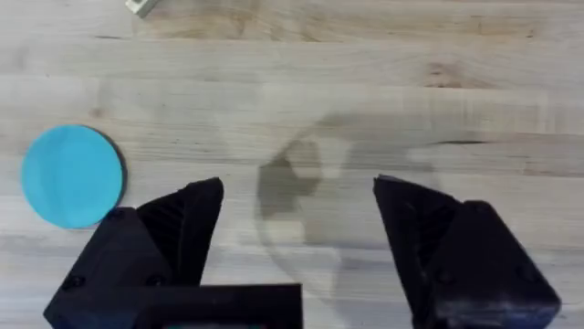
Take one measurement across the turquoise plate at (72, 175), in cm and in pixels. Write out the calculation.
Physical size ≈ 12.0 cm
Opposite edges: (36, 212), (109, 139)
Apparent size = √((109 − 36)² + (212 − 139)²) = 103 px
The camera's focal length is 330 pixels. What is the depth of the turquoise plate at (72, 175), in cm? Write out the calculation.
Depth = focal length × physical size / apparent size = 330 × 12.0 / 103 = 38.4 cm
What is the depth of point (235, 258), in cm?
37.4
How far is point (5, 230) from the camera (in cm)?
38.4
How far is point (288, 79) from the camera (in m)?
0.365
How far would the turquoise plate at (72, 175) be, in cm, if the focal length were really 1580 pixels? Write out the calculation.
Depth = focal length × physical size / apparent size = 1580 × 12.0 / 103 = 184.1 cm
